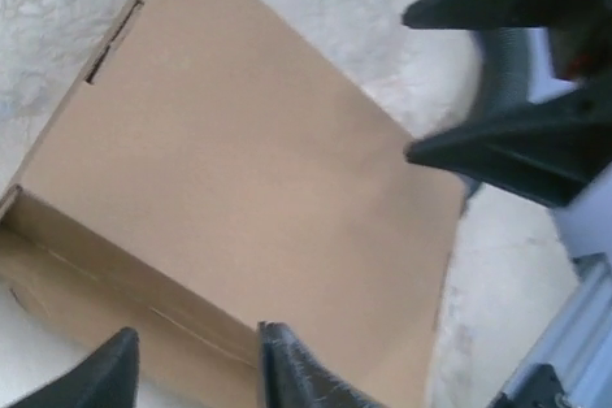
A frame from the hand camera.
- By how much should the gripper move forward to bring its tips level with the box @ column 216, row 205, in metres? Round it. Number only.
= 0.12
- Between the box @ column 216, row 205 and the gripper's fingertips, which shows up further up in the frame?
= the box @ column 216, row 205
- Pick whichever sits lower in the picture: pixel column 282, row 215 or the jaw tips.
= the jaw tips
